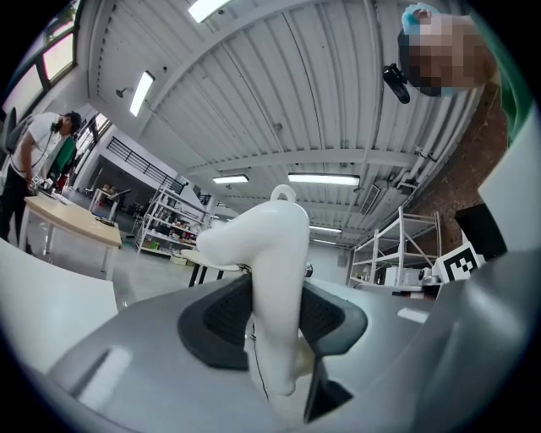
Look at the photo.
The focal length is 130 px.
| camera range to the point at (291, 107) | 1.38 meters |
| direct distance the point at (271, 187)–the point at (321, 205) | 1.53 meters |
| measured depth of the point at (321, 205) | 3.50 meters |
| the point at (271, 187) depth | 3.57 meters |
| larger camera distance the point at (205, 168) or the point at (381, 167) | the point at (205, 168) |
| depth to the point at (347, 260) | 5.36 meters |
